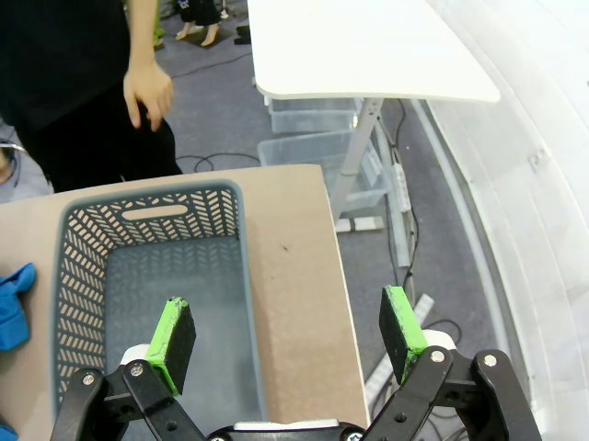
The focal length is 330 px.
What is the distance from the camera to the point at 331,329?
413mm

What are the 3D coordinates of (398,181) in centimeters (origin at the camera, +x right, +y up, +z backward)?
(50.9, 23.2, -157.5)

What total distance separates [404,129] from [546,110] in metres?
0.909

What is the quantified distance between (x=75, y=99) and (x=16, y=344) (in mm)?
461

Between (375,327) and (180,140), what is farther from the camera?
(180,140)

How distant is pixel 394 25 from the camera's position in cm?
76.8

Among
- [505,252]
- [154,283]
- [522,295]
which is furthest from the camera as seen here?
[505,252]

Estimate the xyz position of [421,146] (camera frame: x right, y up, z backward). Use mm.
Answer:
(708, 462, -1751)

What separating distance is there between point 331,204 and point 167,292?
887 millimetres

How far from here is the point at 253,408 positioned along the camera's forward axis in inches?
14.40

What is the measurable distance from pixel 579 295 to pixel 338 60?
115.4 centimetres

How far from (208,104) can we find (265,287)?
1.637 m

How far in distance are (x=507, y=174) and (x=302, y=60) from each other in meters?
1.112

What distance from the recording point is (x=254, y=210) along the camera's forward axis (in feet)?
1.576

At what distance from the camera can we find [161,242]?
0.449 meters

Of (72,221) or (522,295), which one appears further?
(522,295)

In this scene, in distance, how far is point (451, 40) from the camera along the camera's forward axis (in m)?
0.765

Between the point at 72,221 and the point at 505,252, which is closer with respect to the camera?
the point at 72,221

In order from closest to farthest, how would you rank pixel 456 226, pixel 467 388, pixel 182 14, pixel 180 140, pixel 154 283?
pixel 467 388
pixel 154 283
pixel 456 226
pixel 180 140
pixel 182 14

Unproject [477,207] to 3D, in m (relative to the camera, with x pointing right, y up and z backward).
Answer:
(0.922, 0.110, -1.521)

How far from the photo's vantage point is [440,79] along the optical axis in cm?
66.8

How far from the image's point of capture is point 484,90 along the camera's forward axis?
668 millimetres

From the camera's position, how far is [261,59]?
0.648 m
